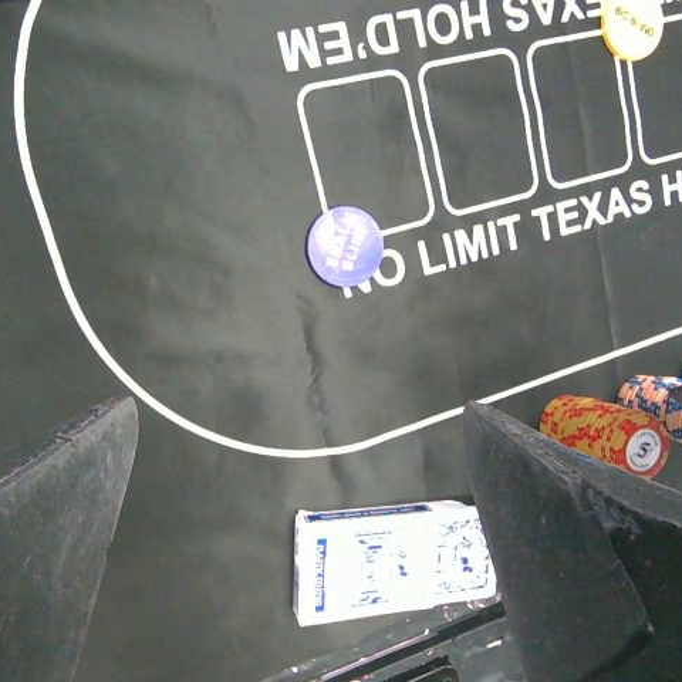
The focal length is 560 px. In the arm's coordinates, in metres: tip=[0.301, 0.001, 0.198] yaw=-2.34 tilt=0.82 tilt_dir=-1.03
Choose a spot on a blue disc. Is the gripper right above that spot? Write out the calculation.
Blue disc: pixel (345, 245)
Going straight down, the gripper lands at: (215, 349)
Gap right in the picture ~ 0.077 m
Gap up in the picture ~ 0.062 m
Picture right, in the arm's axes = (cos(yaw), sin(yaw)) = (cos(-2.34), sin(-2.34)) = (-0.696, -0.718)
Picture up, in the arm's axes = (-sin(yaw), cos(yaw)) = (0.718, -0.696)
Move = gap right * picture right + gap up * picture up = 0.077 * (-0.696, -0.718) + 0.062 * (0.718, -0.696) = (-0.009, -0.098) m
New position = tip + move = (0.301, 0.001) + (-0.009, -0.098) = (0.292, -0.097) m
Length of the move = sqrt((-0.009)**2 + (-0.098)**2) = 0.098 m
Lined up (within 0.02 m)? 0.098 >= 0.02, so no
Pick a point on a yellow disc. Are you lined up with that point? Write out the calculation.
Yellow disc: pixel (630, 46)
Going straight down, the gripper lands at: (215, 349)
Gap right in the picture ~ 0.276 m
Gap up in the picture ~ 0.201 m
Picture right, in the arm's axes = (cos(yaw), sin(yaw)) = (cos(-2.34), sin(-2.34)) = (-0.696, -0.718)
Picture up, in the arm's axes = (-sin(yaw), cos(yaw)) = (0.718, -0.696)
Move = gap right * picture right + gap up * picture up = 0.276 * (-0.696, -0.718) + 0.201 * (0.718, -0.696) = (-0.048, -0.338) m
New position = tip + move = (0.301, 0.001) + (-0.048, -0.338) = (0.253, -0.337) m
Length of the move = sqrt((-0.048)**2 + (-0.338)**2) = 0.341 m
Lined up (within 0.02 m)? 0.341 >= 0.02, so no
